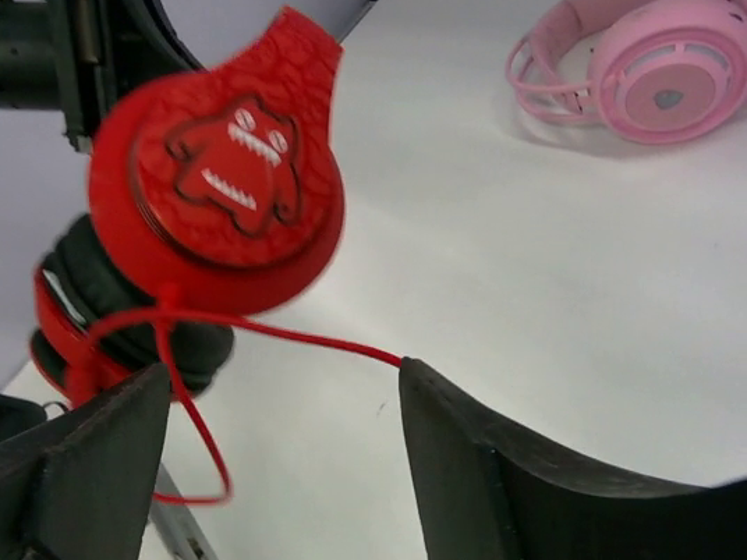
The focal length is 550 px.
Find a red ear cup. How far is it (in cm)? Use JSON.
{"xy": [219, 192], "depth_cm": 16.2}
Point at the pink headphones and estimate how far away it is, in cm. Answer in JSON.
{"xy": [668, 63], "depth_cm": 36.2}
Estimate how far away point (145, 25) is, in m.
0.278
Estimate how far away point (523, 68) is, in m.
0.518
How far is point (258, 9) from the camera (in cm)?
75.5
